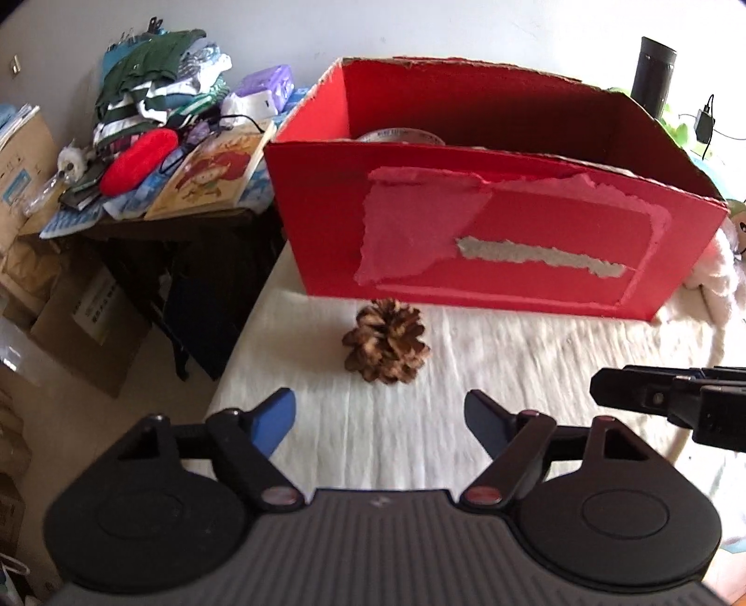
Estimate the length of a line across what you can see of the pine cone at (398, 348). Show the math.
True size ≈ 4.8 cm
Edges: (355, 323), (424, 364)
Apparent size = sqrt((424 - 355)^2 + (364 - 323)^2) = 80 px
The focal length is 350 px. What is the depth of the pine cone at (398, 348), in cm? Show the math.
Depth = focal length * true size / apparent size = 350 * 4.8 / 80 = 21.0 cm
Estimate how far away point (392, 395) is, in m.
0.215
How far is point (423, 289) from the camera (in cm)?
23.9
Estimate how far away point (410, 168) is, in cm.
16.2
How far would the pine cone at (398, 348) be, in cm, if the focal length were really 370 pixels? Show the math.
Depth = focal length * true size / apparent size = 370 * 4.8 / 80 = 22.2 cm
